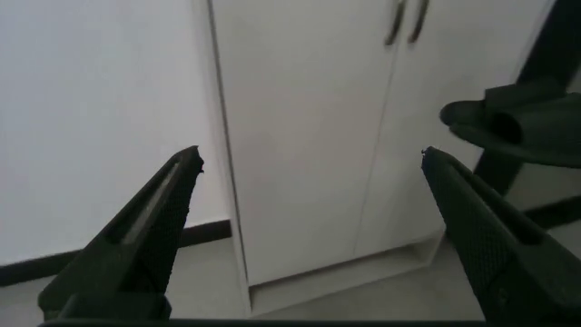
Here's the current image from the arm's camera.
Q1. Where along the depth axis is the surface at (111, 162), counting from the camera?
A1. 21.8 inches

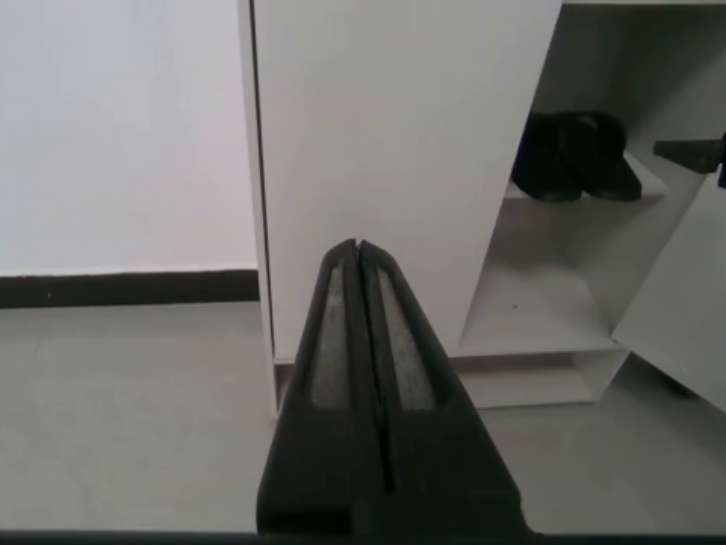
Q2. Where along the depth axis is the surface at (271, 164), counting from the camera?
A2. 15.0 inches

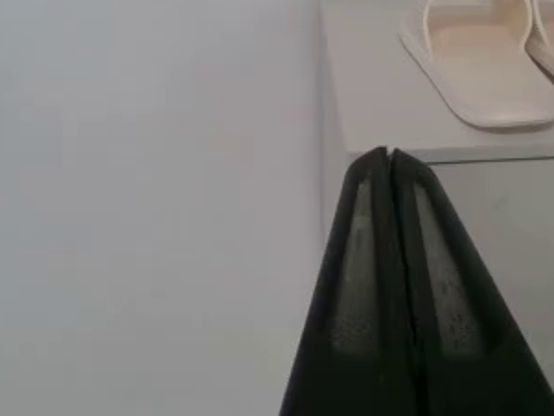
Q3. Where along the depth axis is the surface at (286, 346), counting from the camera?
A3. 28.4 inches

